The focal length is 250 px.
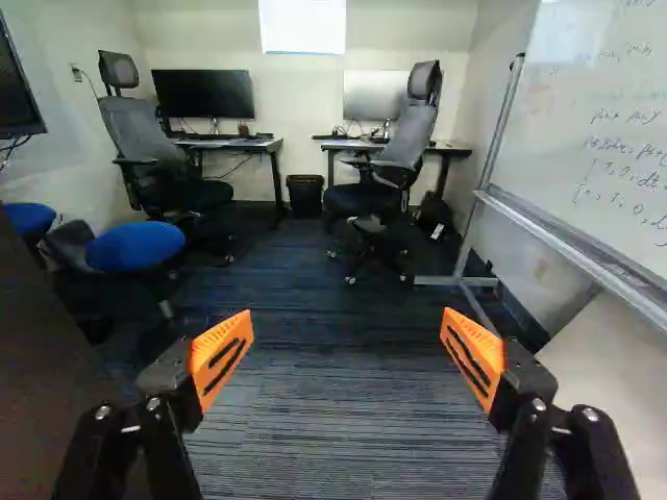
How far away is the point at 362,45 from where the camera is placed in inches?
80.20

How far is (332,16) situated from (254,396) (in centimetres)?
265.8

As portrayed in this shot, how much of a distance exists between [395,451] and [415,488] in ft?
0.361

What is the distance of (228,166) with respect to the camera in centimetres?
259.3

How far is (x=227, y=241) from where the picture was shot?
2.081 m

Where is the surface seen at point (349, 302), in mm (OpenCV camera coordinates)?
(42, 253, 1495)

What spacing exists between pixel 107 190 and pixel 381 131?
2358 mm

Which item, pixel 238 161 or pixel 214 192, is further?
pixel 238 161

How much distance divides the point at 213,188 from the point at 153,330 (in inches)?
38.68

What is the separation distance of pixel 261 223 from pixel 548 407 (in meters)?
2.530

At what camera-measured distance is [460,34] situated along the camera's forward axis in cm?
200.7

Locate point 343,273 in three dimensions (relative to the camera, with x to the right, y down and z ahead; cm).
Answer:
(0.5, 9.1, 174.7)

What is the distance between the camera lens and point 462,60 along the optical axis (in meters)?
2.107

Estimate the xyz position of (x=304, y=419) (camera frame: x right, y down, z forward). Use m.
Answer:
(-0.142, 0.598, 0.934)

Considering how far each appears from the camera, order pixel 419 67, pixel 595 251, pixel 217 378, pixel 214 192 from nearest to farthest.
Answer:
pixel 217 378 < pixel 595 251 < pixel 419 67 < pixel 214 192

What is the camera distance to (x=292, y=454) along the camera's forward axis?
838 millimetres

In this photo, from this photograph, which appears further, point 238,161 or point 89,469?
point 238,161

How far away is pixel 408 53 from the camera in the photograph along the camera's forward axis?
2070 millimetres

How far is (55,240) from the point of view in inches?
58.70

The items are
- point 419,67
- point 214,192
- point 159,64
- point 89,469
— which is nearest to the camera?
point 89,469

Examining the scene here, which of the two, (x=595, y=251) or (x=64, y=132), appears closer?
(x=595, y=251)

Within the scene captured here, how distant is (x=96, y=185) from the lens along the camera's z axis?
5.963 feet

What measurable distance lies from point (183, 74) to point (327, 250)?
185.3 cm
